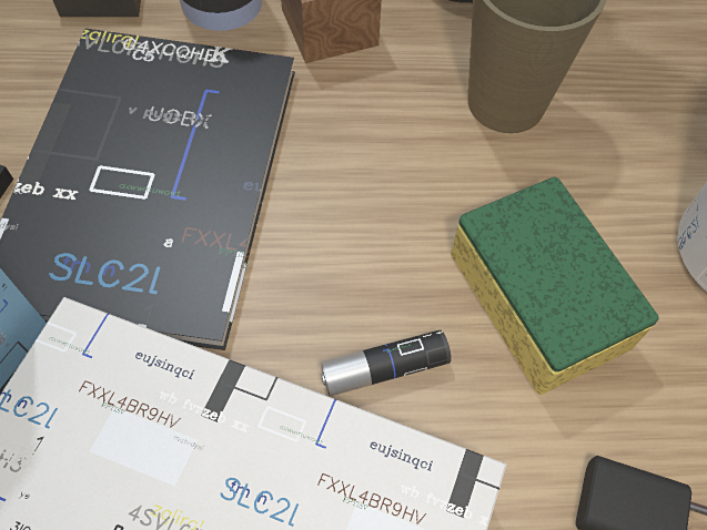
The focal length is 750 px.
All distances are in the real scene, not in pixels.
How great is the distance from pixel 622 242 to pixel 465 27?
18.7 centimetres

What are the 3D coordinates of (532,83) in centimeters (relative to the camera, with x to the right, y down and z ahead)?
(10.1, -10.2, 42.1)

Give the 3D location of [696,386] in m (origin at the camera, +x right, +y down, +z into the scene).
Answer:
(0.182, 0.065, 0.388)

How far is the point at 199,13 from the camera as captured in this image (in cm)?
49.5

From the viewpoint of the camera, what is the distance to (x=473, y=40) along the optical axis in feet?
1.396

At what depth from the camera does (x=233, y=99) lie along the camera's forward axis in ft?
1.507

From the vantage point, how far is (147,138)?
444 millimetres

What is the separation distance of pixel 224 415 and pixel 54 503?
7.4cm

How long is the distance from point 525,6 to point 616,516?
0.958 feet

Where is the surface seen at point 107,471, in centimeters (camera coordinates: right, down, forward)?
(-10.0, 8.4, 30.7)

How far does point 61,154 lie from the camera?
0.437 metres

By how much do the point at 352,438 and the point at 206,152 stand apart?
0.672ft

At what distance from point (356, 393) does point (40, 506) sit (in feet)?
0.506

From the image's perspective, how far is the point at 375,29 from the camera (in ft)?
1.596

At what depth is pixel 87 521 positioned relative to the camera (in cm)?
29.8

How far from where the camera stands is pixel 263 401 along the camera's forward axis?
32.2 cm

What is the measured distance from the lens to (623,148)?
464 mm

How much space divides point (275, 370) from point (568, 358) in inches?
5.84
